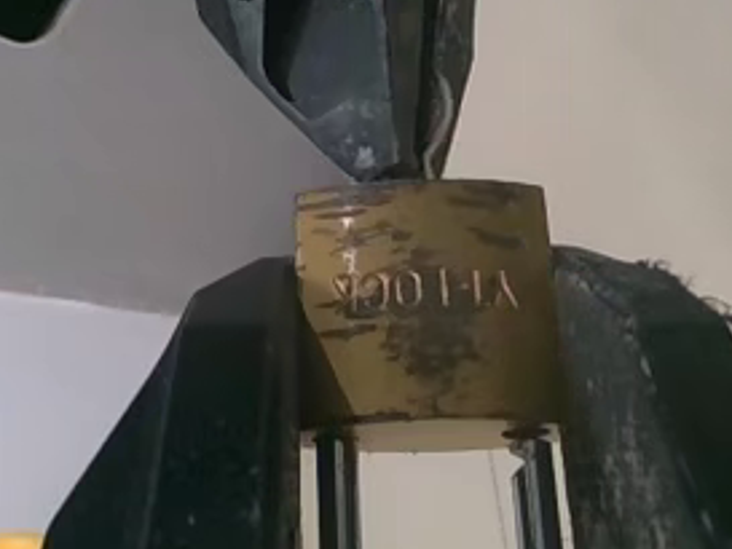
<question>Depth of the point at [347, 453] from the viewer?</question>
<answer>About 9.7 cm.</answer>
<question>Need depth of the brass padlock at [427, 301] from the camera.</question>
<answer>About 9.2 cm.</answer>
<question>Find the distance between the point at [537, 239] and the camera.</question>
<answer>About 9.7 cm.</answer>
